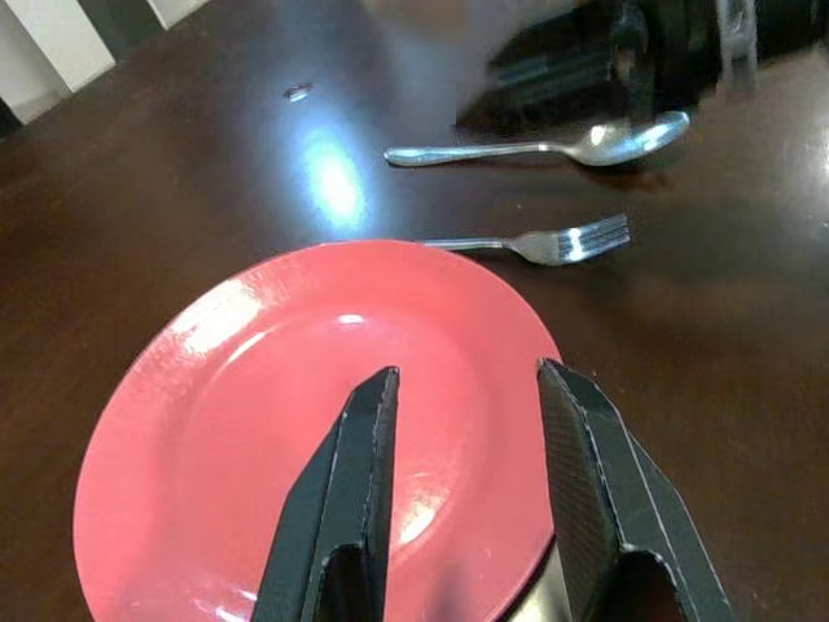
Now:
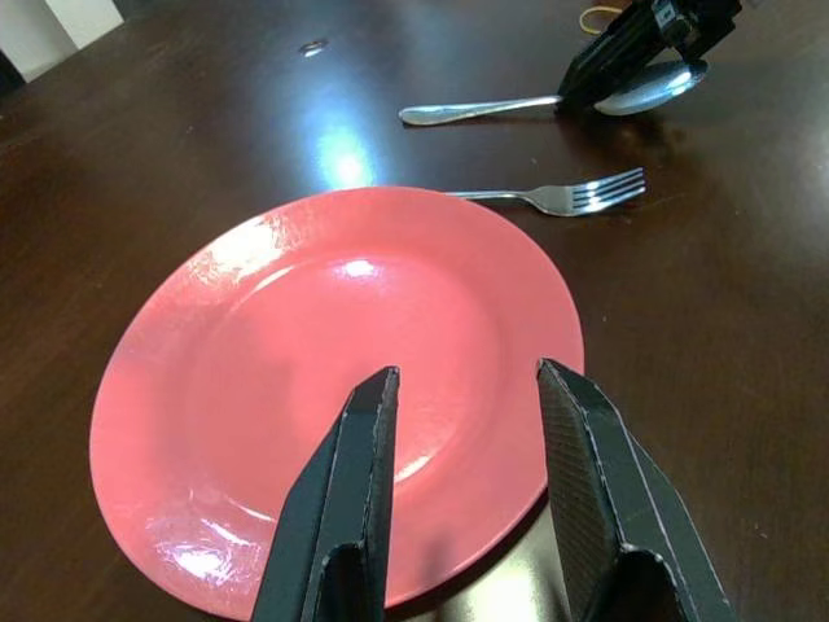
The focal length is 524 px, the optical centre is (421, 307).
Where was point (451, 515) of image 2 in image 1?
[444, 591]
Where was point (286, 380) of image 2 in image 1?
[276, 444]
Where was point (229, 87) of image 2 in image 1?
[216, 134]
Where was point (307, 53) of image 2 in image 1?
[292, 98]
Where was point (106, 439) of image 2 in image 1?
[92, 515]
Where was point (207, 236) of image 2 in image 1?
[195, 292]
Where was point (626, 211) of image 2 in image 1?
[612, 261]
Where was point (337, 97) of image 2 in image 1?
[323, 143]
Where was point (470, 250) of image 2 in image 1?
[458, 305]
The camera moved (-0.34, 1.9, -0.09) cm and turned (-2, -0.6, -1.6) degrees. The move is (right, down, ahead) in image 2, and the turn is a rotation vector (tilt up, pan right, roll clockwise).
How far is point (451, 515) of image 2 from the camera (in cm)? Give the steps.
Match in image 1: (444, 591)
Lens distortion: small
Corrected for the turn = (444, 591) rotated by (2, 0.6, 1.6) degrees = (441, 568)
Parallax in y = 568 - 515 = 53 px
Pixels from centre = 568 - 307 = 261 px
Depth = (focal length × move down - pixels from centre × move ahead) / parallax = (524 × 1.9 - 261 × (-0.09)) / 53 = (995.6 - (-23.49)) / 53 = 1019.09 / 53 = 19.2 cm
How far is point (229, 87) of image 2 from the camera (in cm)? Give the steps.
Match in image 1: (216, 134)
Lens distortion: small
Corrected for the turn = (216, 134) rotated by (2, 0.6, 1.6) degrees = (225, 109)
Parallax in y = 109 - 87 = 22 px
Pixels from centre = 109 - 307 = -198 px
Depth = (focal length × move down - pixels from centre × move ahead) / parallax = (524 × 1.9 - (-198) × (-0.09)) / 22 = (995.6 - 17.82) / 22 = 977.78 / 22 = 44.4 cm
